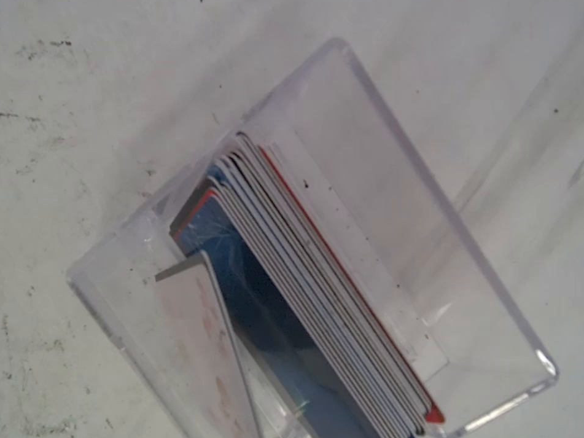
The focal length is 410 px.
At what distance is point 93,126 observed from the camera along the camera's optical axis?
0.167 metres

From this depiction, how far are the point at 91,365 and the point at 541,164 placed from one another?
0.662 ft

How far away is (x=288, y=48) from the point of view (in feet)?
0.565

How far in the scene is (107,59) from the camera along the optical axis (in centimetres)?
16.8

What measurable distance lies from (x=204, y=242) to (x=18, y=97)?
113mm

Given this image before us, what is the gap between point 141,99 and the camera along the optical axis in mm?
168

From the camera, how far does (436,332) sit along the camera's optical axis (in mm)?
175

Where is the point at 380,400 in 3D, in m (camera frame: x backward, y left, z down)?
(-0.103, -0.022, 0.043)

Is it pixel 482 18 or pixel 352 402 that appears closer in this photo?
pixel 352 402

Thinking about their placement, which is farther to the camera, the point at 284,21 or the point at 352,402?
the point at 284,21

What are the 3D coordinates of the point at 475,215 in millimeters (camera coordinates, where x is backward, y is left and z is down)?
(-176, -75, 0)

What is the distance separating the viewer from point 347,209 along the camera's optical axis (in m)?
0.173

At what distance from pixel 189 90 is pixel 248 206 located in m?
0.086

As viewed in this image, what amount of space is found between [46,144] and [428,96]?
155 mm

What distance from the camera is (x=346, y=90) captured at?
174 millimetres

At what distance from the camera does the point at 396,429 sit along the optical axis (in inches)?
4.05

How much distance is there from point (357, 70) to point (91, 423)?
176 mm

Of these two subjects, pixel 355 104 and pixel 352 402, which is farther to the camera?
pixel 355 104

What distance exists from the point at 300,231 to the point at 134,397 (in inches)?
4.52

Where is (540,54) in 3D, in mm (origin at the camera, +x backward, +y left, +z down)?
(-179, -98, -60)

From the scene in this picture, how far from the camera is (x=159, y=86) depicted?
6.64 inches
